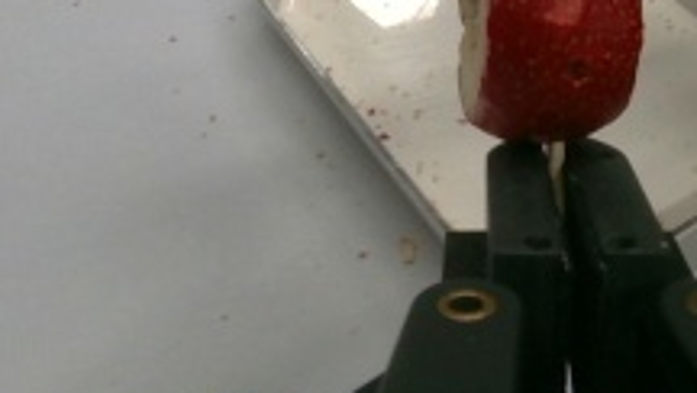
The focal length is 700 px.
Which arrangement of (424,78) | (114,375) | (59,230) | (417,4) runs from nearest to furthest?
(114,375) < (59,230) < (424,78) < (417,4)

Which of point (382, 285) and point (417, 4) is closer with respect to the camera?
point (382, 285)

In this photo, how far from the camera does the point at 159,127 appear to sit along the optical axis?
0.193 m

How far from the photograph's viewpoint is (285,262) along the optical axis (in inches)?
6.62

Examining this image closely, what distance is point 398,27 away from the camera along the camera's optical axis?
0.218 meters

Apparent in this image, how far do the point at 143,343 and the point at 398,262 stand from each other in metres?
0.057

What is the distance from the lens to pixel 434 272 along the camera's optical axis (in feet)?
0.545

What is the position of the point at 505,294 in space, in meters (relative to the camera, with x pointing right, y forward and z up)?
(0.016, 0.071, -0.010)

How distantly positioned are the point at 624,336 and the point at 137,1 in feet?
0.635

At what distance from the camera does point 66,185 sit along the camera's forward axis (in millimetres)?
181

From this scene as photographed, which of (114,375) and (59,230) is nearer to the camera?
(114,375)

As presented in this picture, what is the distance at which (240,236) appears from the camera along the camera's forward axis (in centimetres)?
17.2

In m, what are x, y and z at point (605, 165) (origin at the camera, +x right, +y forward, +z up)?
(0.033, 0.088, 0.004)

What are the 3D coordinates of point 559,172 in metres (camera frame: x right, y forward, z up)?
(0.028, 0.091, 0.003)

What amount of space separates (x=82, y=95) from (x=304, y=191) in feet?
0.219

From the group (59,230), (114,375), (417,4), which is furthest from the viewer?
(417,4)

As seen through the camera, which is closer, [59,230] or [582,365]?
[582,365]

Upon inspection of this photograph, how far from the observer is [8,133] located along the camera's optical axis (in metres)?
0.190

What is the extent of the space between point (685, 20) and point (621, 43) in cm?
17.7

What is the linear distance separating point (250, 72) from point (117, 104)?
3.5 cm

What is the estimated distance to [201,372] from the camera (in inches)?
5.98

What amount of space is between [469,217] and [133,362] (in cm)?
8.0

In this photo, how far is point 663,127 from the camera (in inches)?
7.69
